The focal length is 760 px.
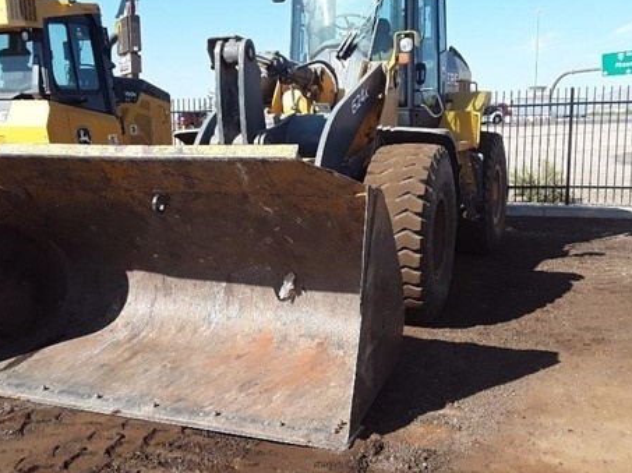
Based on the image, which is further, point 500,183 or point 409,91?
point 500,183

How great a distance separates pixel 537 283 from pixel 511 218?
4859mm

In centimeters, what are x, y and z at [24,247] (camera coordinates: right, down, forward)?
(-189, 7, 491)

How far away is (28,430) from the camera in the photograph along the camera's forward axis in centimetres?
391

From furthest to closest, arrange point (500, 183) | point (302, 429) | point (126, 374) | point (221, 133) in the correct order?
point (500, 183)
point (221, 133)
point (126, 374)
point (302, 429)

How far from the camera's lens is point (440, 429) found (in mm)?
3880

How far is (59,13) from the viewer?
800 centimetres

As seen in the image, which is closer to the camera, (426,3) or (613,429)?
(613,429)

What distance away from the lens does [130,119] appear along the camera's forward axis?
9.32 m

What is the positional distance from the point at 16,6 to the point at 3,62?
2.41ft

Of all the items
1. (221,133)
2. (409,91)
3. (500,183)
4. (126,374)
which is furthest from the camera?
(500,183)

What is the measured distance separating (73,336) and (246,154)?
6.11ft

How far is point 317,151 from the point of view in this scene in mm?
5313

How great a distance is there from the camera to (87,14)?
833cm

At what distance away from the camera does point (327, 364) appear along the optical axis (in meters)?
4.13

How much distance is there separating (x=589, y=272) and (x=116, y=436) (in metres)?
5.27

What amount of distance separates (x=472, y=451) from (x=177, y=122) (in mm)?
13166

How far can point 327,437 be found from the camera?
141 inches

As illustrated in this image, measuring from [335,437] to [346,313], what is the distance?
91 cm

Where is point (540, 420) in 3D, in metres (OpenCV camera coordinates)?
(1.17, 0.96, 3.96)

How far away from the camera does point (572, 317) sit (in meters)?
5.89

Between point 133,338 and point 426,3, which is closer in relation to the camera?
point 133,338

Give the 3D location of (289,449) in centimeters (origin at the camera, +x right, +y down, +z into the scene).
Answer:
(-13, 102, 363)
